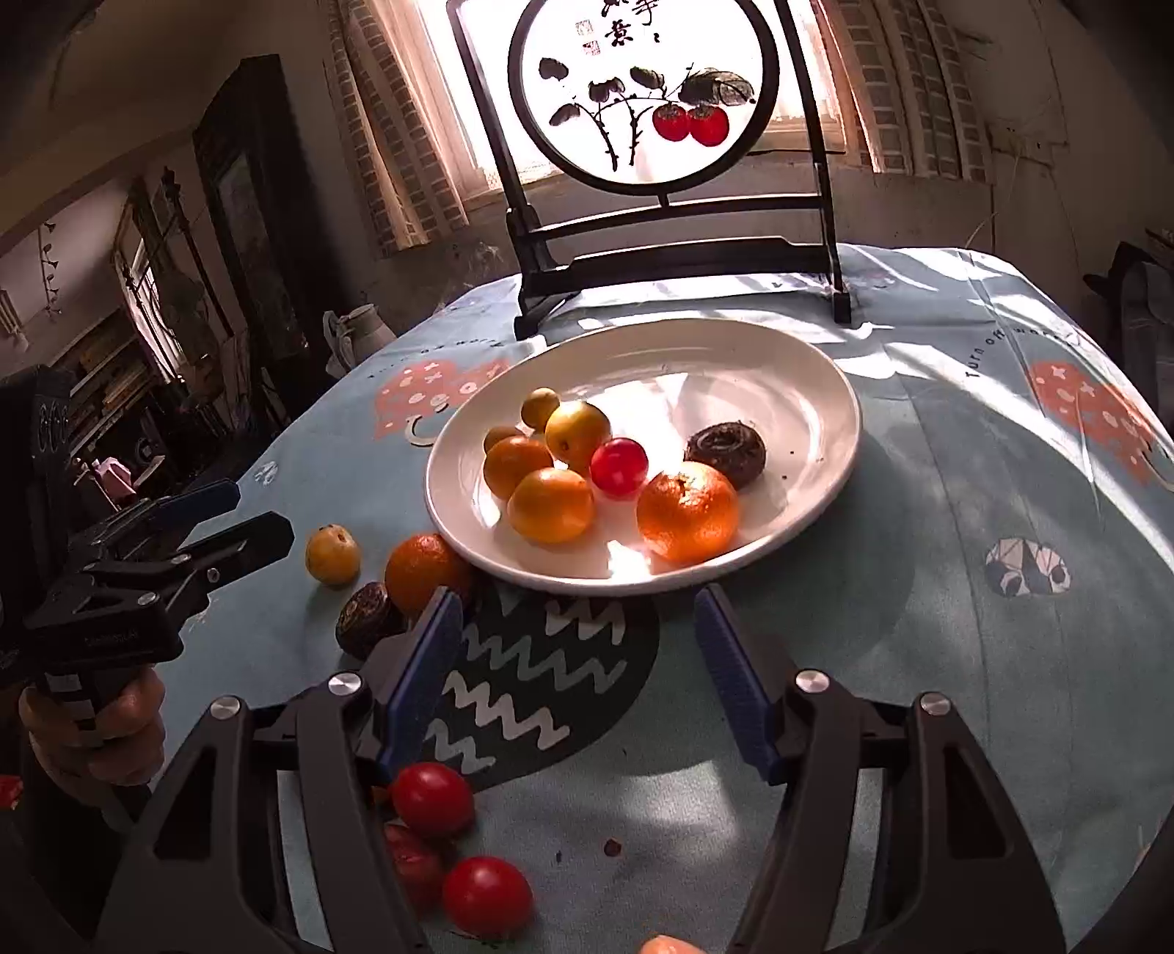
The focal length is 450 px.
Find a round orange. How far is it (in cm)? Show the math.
Position in the image: (687, 511)
Edges: (643, 537), (735, 491)
Size in the image = sqrt((735 - 643)**2 + (537 - 491)**2) = 103 px
Real size ~ 4.3 cm
Depth = focal length * real size / size in the image = 450 * 4.3 / 103 = 18.8 cm
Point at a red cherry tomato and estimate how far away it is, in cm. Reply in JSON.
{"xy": [430, 796], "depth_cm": 12.4}
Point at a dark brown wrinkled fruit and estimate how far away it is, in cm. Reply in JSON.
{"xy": [731, 448], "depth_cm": 21.4}
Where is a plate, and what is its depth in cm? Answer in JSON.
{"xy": [666, 379], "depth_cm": 32.8}
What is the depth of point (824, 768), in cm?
5.2
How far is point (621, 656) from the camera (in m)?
0.177
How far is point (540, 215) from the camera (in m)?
1.057
